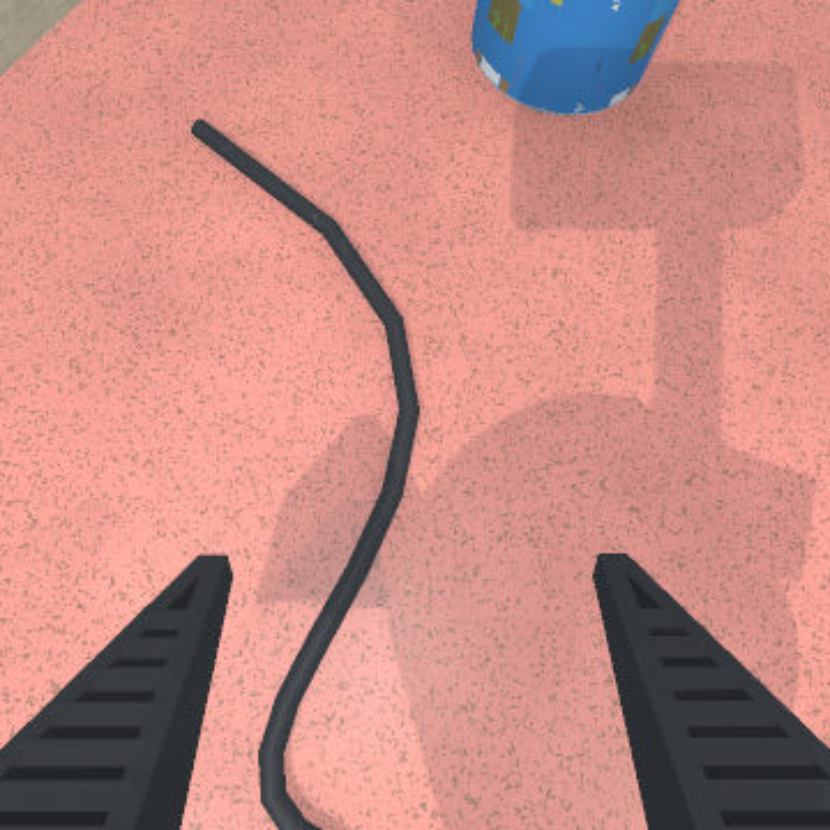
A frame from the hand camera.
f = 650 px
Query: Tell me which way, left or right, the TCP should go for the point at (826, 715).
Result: right
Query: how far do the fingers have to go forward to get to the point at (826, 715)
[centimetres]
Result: 1.5
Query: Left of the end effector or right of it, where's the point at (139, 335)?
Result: left
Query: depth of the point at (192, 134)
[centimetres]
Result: 22.5
